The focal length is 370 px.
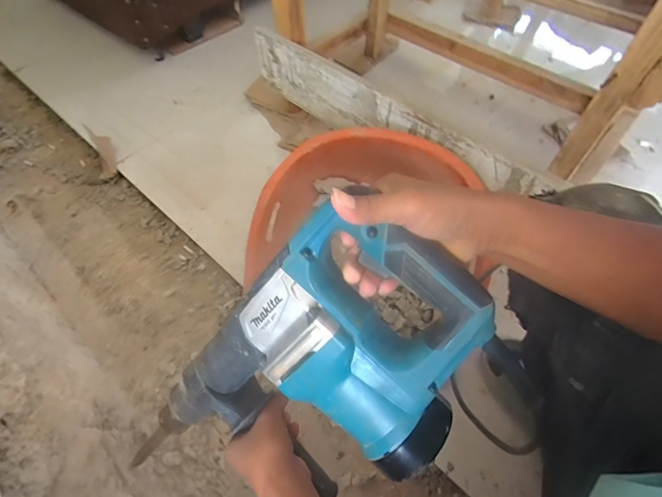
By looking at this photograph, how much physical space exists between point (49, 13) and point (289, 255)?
5.662 feet

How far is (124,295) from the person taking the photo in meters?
0.790

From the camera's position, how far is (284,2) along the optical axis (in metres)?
0.799

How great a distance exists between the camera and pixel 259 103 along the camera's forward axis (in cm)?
105.9

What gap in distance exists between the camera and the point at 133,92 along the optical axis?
1112 mm

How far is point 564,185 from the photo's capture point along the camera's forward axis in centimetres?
59.2

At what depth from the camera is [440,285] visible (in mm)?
292

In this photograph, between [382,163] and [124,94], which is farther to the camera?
[124,94]

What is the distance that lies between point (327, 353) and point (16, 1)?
1957mm

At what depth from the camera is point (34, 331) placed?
608mm

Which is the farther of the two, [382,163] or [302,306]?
[382,163]

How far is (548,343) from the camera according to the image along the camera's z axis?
371 millimetres

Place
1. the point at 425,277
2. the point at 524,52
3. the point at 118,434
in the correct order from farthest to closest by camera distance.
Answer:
the point at 524,52
the point at 118,434
the point at 425,277

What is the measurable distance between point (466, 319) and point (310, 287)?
0.422 feet

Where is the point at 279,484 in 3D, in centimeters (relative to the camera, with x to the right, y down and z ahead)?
(-4.5, 21.0, 33.1)

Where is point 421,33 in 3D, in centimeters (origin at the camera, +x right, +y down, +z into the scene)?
(25.9, -61.7, 106.6)

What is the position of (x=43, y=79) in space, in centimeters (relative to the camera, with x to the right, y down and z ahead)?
(-89.5, -52.5, 115.8)

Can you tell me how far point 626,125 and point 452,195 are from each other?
74.3 cm

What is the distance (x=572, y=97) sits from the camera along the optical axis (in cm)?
87.9

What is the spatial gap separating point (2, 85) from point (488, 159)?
1.494 meters

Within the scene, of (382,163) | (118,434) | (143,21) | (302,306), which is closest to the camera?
(302,306)

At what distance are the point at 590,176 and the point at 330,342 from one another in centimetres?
71.7

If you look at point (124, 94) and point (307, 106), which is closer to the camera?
point (307, 106)
